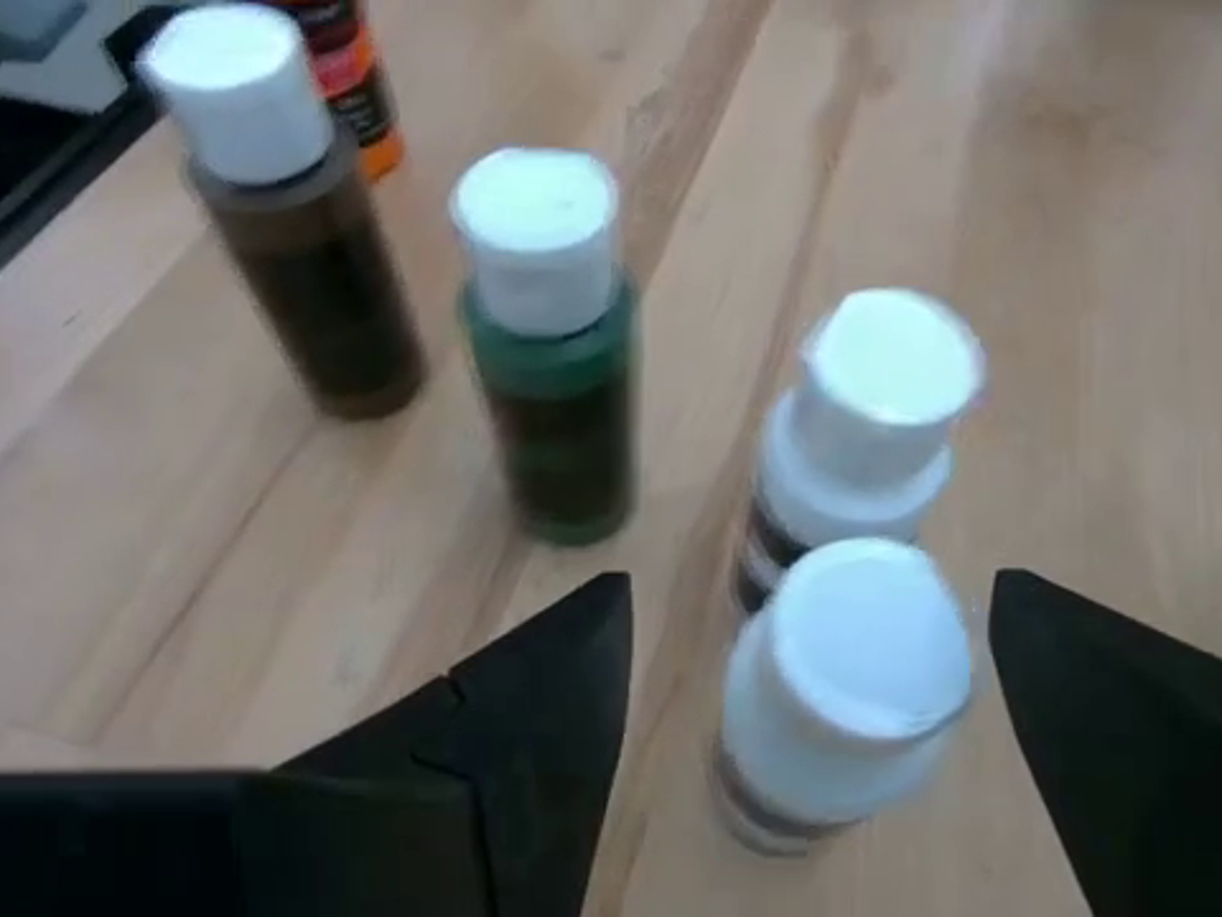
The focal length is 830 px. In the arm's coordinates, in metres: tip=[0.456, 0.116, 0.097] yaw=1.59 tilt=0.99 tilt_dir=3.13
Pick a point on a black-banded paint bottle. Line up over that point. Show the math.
Black-banded paint bottle: pixel (854, 472)
Going straight down, the gripper lands at: (812, 605)
Error right in the image ≈ 0.010 m
Error up in the image ≈ 0.027 m
Image right, in the arm's axes = (cos(yaw), sin(yaw)) = (cos(1.59), sin(1.59)) = (-0.019, 1.000)
Image up, in the arm's axes = (-sin(yaw), cos(yaw)) = (-1.000, -0.019)
Move = error right * image right + error up * image up = 0.010 * (-0.019, 1.000) + 0.027 * (-1.000, -0.019) = (-0.027, 0.009) m
Goal = tip + move = (0.456, 0.116) + (-0.027, 0.009) = (0.429, 0.125) m
Length of the move = sqrt((-0.027)^2 + 0.009^2) = 0.028 m
Lined up before the move (within 0.02 m)? 0.028 >= 0.02, so no
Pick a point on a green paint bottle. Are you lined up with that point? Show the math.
Green paint bottle: pixel (548, 294)
Going straight down, the gripper lands at: (812, 605)
Error right in the image ≈ -0.042 m
Error up in the image ≈ 0.057 m
Image right, in the arm's axes = (cos(yaw), sin(yaw)) = (cos(1.59), sin(1.59)) = (-0.019, 1.000)
Image up, in the arm's axes = (-sin(yaw), cos(yaw)) = (-1.000, -0.019)
Move = error right * image right + error up * image up = -0.042 * (-0.019, 1.000) + 0.057 * (-1.000, -0.019) = (-0.056, -0.043) m
Goal = tip + move = (0.456, 0.116) + (-0.056, -0.043) = (0.400, 0.073) m
Length of the move = sqrt((-0.056)^2 + (-0.043)^2) = 0.071 m
Lined up (within 0.02 m)? 0.071 >= 0.02, so no
